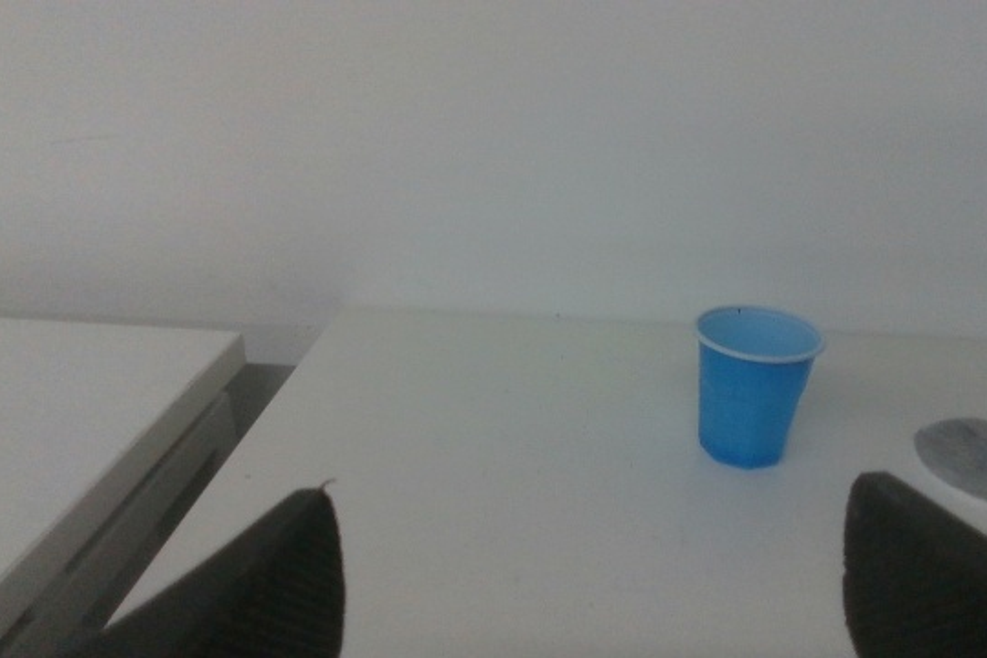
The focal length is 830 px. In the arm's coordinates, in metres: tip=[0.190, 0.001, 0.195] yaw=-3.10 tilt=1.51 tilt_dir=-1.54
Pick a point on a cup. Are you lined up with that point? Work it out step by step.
Cup: pixel (755, 382)
Spot straight below the gripper: below the picture
Offset right in the picture ~ 0.107 m
Offset up in the picture ~ 0.289 m
Picture right, in the arm's axes = (cos(yaw), sin(yaw)) = (cos(-3.10), sin(-3.10)) = (-0.999, -0.042)
Picture up, in the arm's axes = (-sin(yaw), cos(yaw)) = (0.042, -0.999)
Move = offset right * picture right + offset up * picture up = 0.107 * (-0.999, -0.042) + 0.289 * (0.042, -0.999) = (-0.095, -0.293) m
New position = tip + move = (0.190, 0.001) + (-0.095, -0.293) = (0.095, -0.292) m
Distance to move = sqrt((-0.095)**2 + (-0.293)**2) = 0.308 m
Lined up (within 0.02 m)? 0.308 >= 0.02, so no
